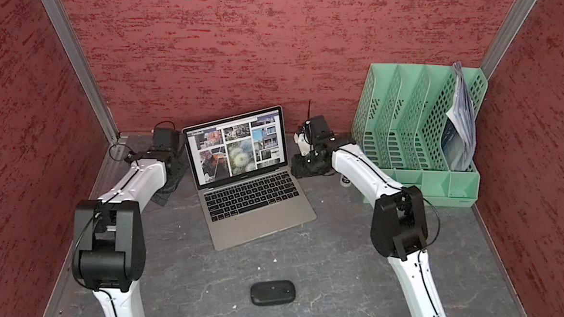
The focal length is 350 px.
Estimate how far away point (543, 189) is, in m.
0.847
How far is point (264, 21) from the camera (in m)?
0.940
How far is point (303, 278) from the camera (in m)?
0.911
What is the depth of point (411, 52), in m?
1.021
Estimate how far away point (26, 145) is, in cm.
82.0
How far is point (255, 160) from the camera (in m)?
1.094
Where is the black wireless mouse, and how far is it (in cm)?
(268, 292), 86.8 cm
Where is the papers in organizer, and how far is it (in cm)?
(459, 136), 96.2 cm
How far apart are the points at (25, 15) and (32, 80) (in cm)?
14.9
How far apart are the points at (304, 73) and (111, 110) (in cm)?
66.3
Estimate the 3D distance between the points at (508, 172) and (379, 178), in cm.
51.1
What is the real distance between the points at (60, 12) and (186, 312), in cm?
82.7
